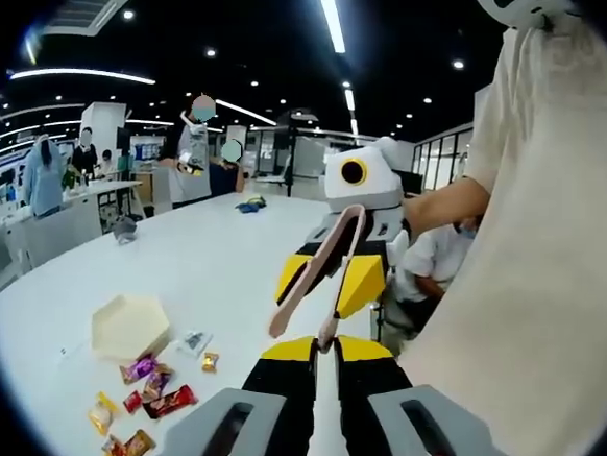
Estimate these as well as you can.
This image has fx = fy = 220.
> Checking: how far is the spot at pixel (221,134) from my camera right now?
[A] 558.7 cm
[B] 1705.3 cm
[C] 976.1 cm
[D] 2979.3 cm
[A]
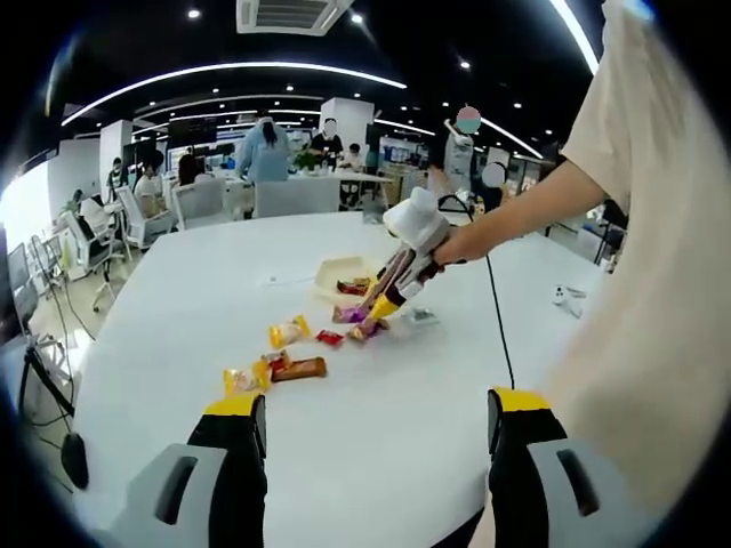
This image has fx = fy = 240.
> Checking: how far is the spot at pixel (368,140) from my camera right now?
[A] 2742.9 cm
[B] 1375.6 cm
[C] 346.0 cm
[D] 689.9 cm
[C]
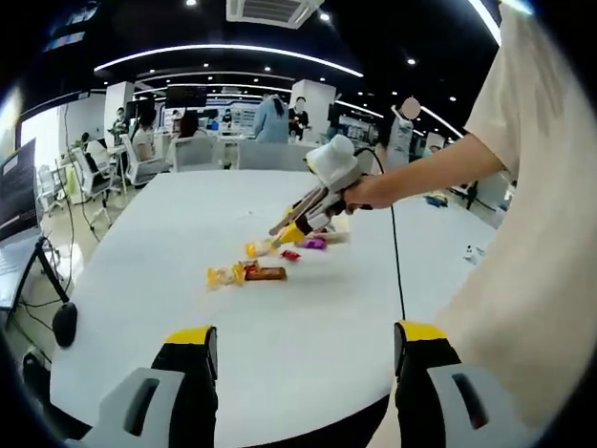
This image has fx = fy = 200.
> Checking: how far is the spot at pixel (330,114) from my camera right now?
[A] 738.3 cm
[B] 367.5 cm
[B]
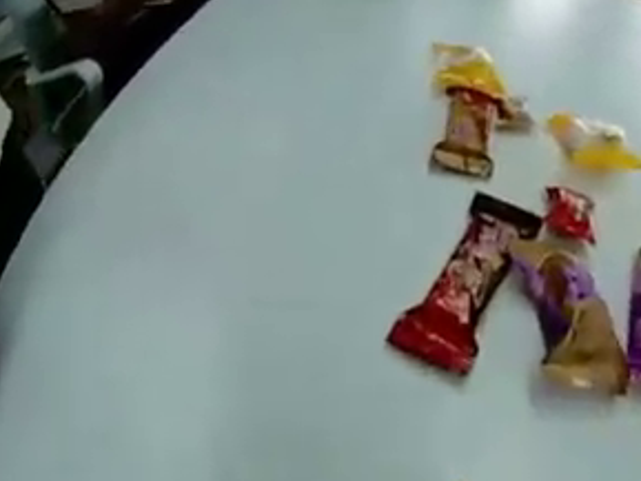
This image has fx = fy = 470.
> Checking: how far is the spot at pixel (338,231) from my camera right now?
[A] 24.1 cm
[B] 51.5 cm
[A]
